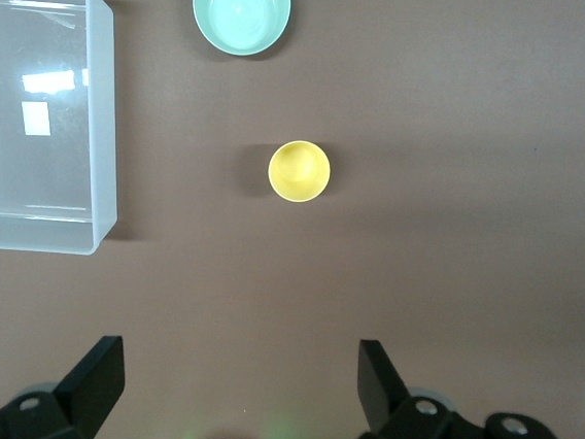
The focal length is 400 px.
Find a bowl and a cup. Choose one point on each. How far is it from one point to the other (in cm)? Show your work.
Bowl: pixel (241, 6), depth ≈ 52.7 cm
Cup: pixel (299, 169), depth ≈ 57.3 cm
Gap across the image ≈ 22.6 cm
Depth gap = 57.3 - 52.7 = 4.6 cm
Total distance = √(gap across the image² + depth gap²) = √(22.6² + 4.6²) = 23.1 cm
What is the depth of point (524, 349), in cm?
66.3
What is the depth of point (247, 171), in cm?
58.2
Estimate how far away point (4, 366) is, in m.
0.653
